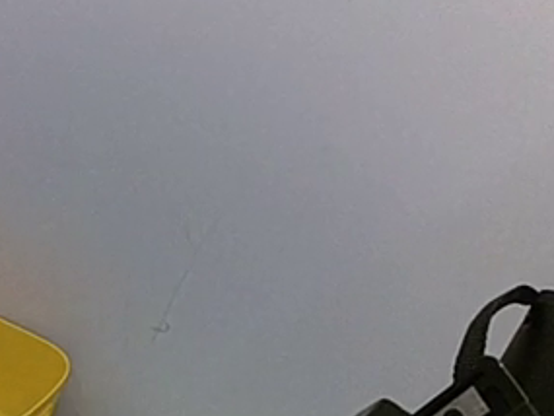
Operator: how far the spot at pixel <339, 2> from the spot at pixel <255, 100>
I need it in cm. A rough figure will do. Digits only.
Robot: 12
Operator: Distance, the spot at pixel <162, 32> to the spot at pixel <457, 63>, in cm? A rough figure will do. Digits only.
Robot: 28
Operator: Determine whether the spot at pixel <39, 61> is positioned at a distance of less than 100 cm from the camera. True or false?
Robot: True
